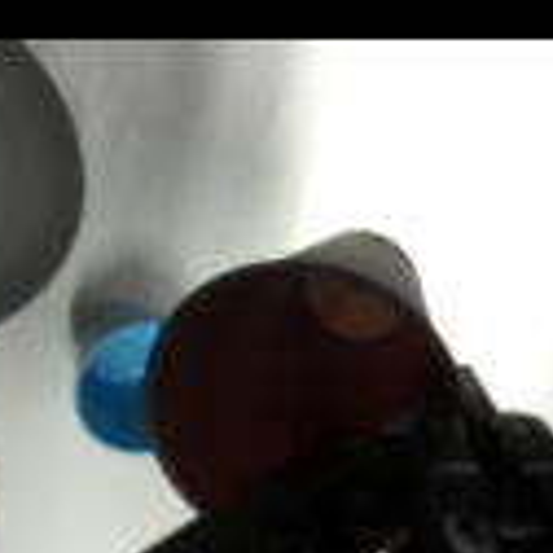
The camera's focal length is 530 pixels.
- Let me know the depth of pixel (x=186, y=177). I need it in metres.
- 0.373m
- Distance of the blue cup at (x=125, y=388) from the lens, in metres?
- 0.374m
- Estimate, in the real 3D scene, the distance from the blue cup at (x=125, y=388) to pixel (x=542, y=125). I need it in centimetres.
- 43.1cm
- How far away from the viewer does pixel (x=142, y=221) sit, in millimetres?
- 367mm
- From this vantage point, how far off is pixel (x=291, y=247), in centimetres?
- 41.0cm
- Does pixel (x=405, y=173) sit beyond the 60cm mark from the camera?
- nope
